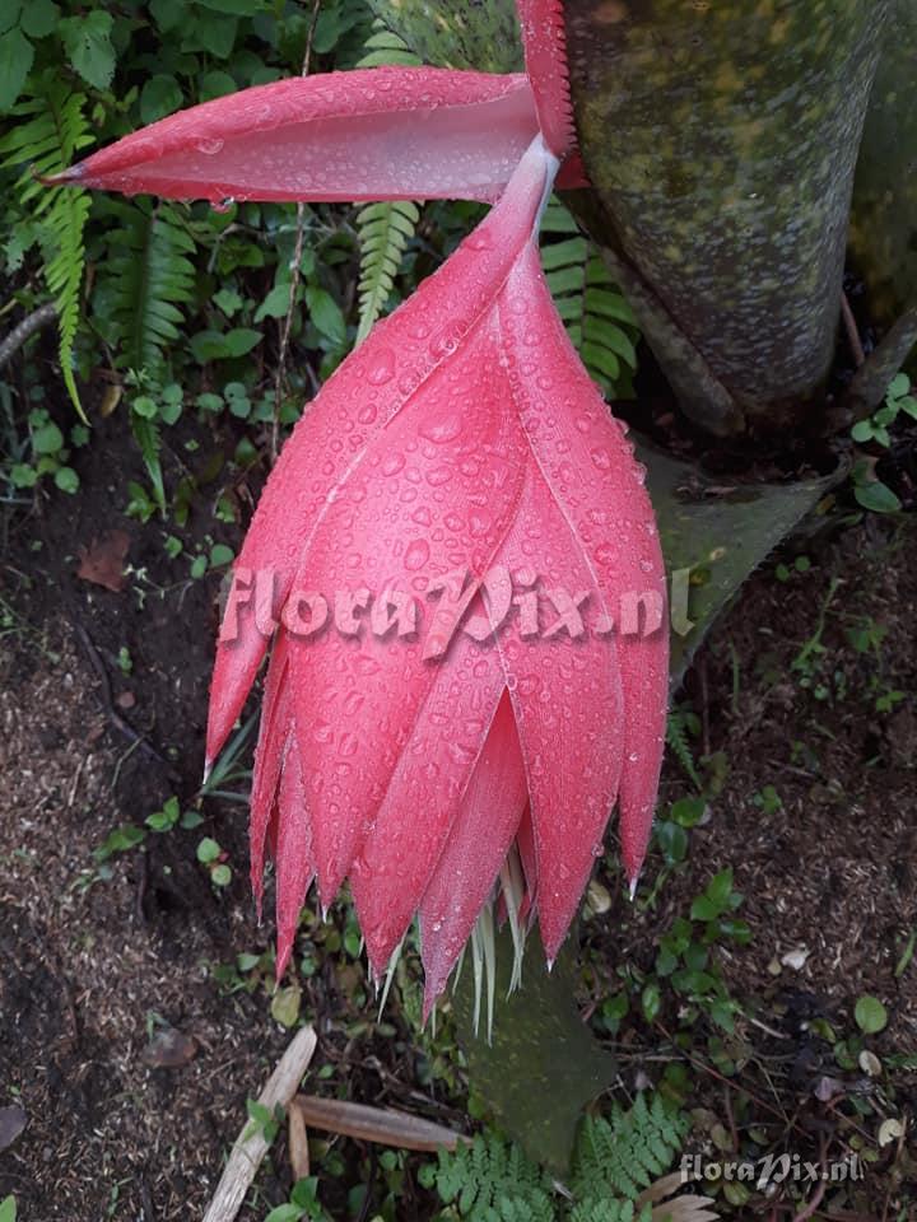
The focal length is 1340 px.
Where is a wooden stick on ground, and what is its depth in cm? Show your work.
Position in the image: (376, 1124)
Endpoints: (293, 1105), (465, 1142)
Apparent size = sqrt((465 - 293)^2 + (1142 - 1105)^2) = 176 px
True size: about 7.5 cm
Distance = focal length * true size / apparent size = 1340 * 7.5 / 176 = 57.1 cm
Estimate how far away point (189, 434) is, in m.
0.615
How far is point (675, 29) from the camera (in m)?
0.308
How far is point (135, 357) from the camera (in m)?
0.577
